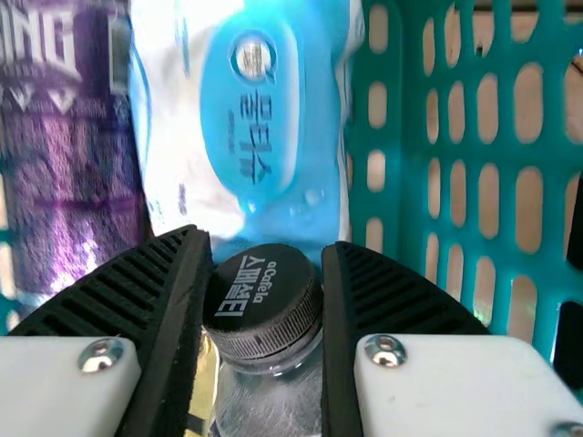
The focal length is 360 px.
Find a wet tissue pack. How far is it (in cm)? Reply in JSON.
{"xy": [240, 82], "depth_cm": 15.1}
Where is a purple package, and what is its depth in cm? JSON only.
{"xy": [76, 211], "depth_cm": 14.4}
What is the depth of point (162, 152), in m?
0.16
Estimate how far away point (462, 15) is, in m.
0.15
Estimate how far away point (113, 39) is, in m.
0.14
